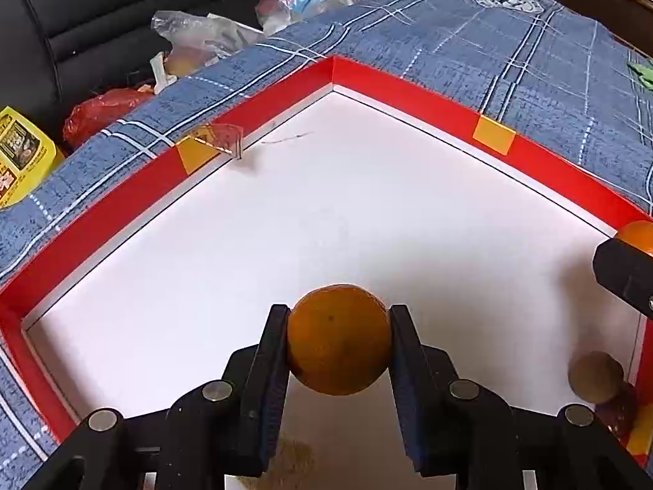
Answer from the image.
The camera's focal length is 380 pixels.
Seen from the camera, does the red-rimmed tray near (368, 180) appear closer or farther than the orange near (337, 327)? farther
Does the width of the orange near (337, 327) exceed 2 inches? no
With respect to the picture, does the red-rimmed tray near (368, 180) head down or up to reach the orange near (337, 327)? down
